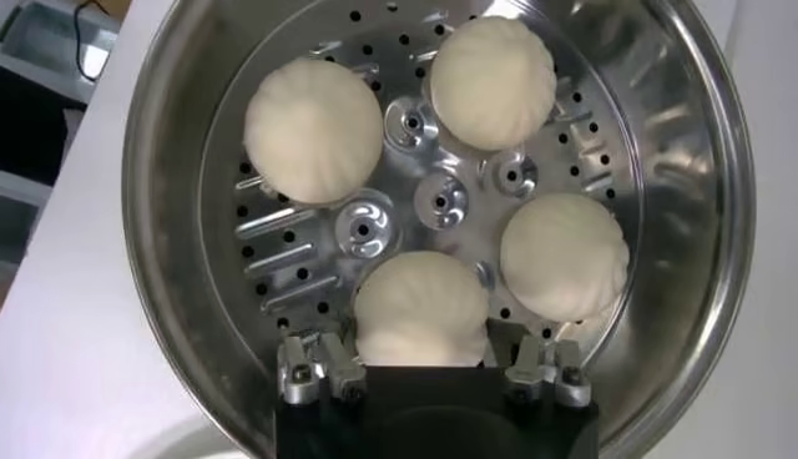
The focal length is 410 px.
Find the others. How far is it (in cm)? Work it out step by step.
Location: (313, 130)
Opposite edges: (312, 59), (312, 203)
Size in pixels = 203 - 59 = 144 px
Real size ~ 7.5 cm
Depth = focal length * real size / size in pixels = 410 * 7.5 / 144 = 21.4 cm
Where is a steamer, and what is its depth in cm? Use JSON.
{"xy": [162, 150], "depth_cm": 17.5}
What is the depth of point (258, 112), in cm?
20.6
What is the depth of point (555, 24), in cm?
26.4
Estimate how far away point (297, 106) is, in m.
0.201
